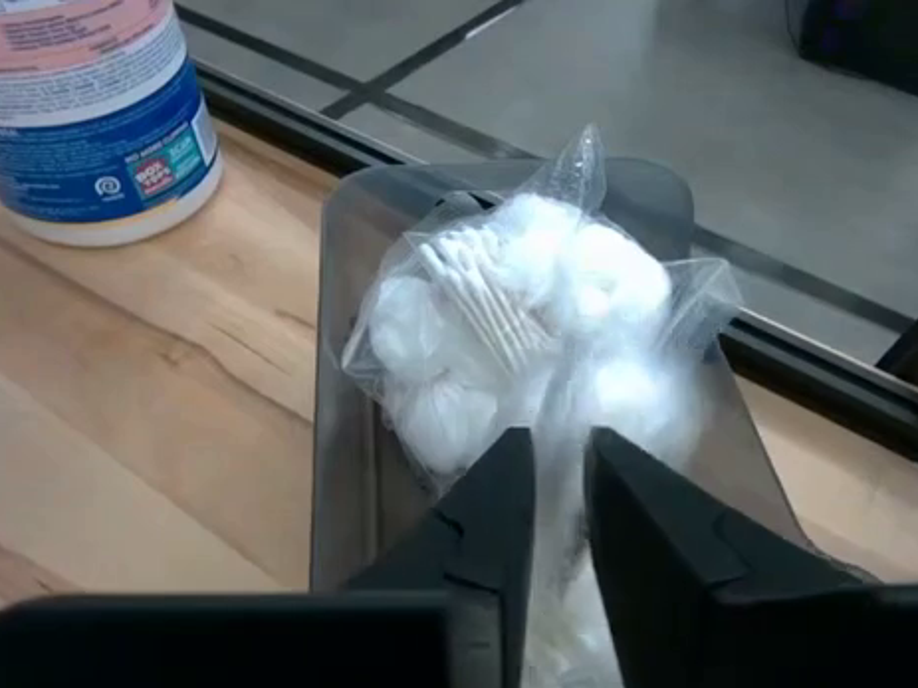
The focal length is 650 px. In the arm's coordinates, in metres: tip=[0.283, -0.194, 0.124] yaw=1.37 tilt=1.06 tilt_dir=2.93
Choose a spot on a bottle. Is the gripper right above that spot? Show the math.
Bottle: pixel (58, 78)
Spot straight below the gripper: (533, 672)
Gap right in the picture ≈ -0.190 m
Gap up in the picture ≈ 0.188 m
Picture right, in the arm's axes = (cos(yaw), sin(yaw)) = (cos(1.37), sin(1.37)) = (0.199, 0.980)
Picture up, in the arm's axes = (-sin(yaw), cos(yaw)) = (-0.980, 0.199)
Move = gap right · picture right + gap up · picture up = -0.190 · (0.199, 0.980) + 0.188 · (-0.980, 0.199) = (-0.222, -0.149) m
Goal = tip + move = (0.283, -0.194) + (-0.222, -0.149) = (0.061, -0.343) m
Distance to move = √((-0.222)² + (-0.149)²) = 0.267 m
Lined up (within 0.02 m)? 0.267 ≥ 0.02, so no
